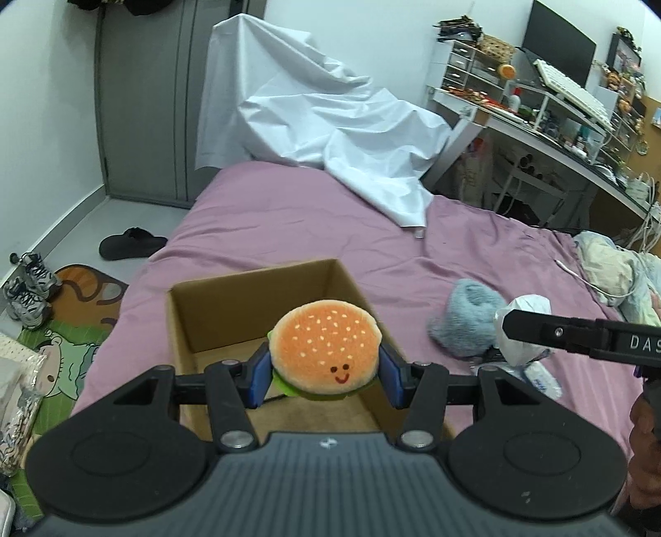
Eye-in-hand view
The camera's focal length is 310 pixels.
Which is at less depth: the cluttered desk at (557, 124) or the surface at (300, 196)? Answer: the surface at (300, 196)
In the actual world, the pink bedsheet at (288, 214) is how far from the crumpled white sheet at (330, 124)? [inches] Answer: 14.3 in
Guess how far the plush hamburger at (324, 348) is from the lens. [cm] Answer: 13.2 cm
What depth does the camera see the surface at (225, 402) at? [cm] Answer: 7.4 cm
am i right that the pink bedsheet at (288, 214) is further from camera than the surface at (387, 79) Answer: no
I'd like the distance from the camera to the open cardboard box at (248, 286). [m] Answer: 0.257 m
